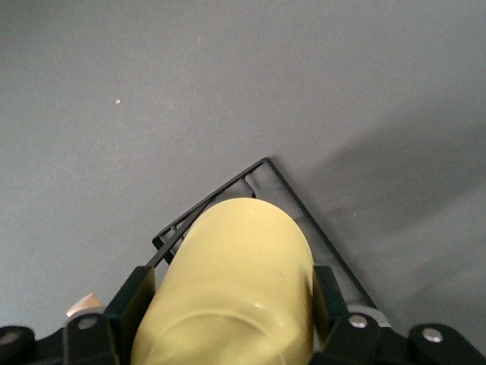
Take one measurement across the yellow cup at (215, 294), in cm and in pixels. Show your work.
Actual size ≈ 5.6 cm
Endpoints: (156, 294), (311, 294)
Size in the image = 311 - 156 = 155 px
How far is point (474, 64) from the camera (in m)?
0.28
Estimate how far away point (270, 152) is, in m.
0.32
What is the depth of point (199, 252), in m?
0.15
